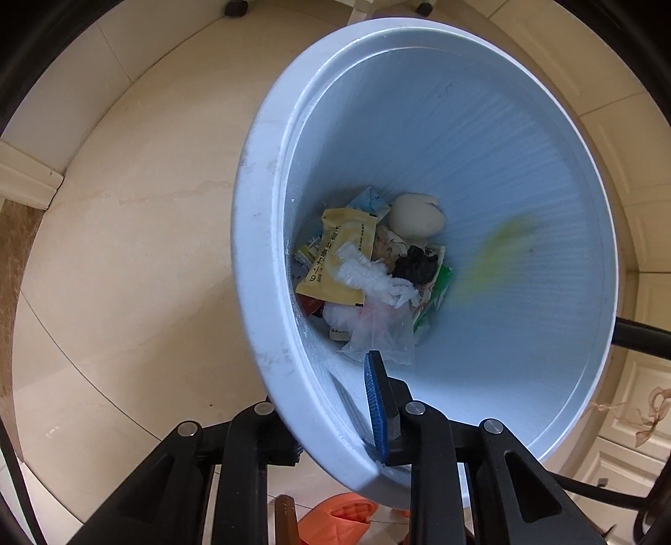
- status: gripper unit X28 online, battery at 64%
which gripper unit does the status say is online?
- unit X28
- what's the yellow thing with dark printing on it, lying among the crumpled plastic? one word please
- packet
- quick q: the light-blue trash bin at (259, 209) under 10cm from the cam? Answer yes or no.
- Yes
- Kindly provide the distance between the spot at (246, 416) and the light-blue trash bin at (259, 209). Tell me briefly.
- Around 6.5cm, point to point.
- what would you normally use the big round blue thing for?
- holding trash
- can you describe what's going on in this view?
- a black gripper is reaching over the rim of a big light-blue bin with some trash at the bottom, including a yellow packet, crumpled clear plastic and a white rounded thing. the bin stands on a shiny beige tiled floor, with pale cabinets off to the right. a bit of something orange shows at the bottom edge.
